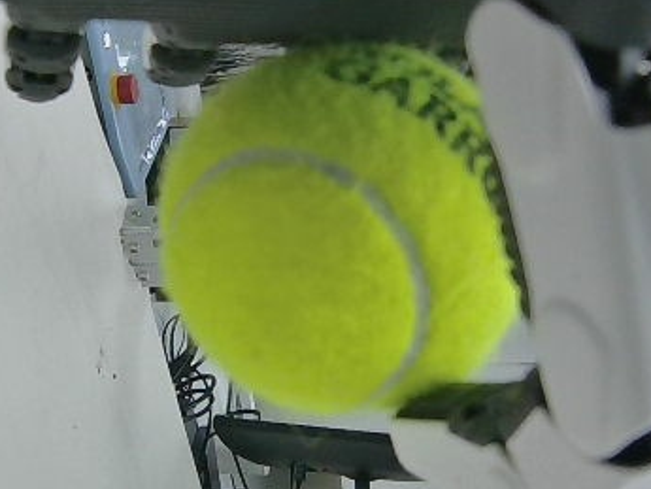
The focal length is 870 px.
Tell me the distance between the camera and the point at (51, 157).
About 54.5 cm
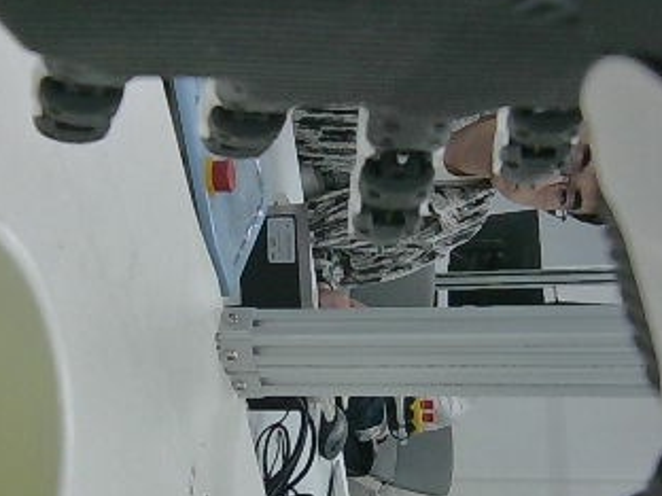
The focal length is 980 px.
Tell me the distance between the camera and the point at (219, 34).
About 10.1 cm
